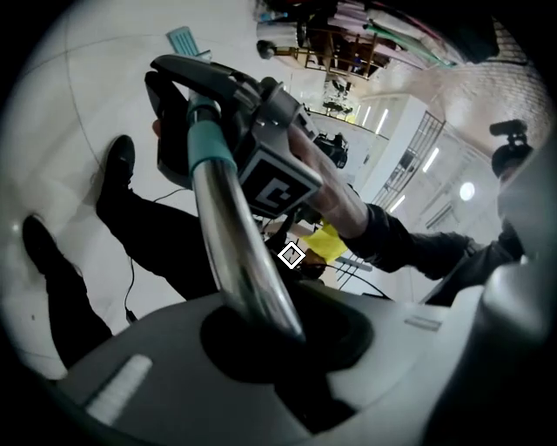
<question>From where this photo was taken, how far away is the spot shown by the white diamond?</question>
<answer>1.80 metres.</answer>
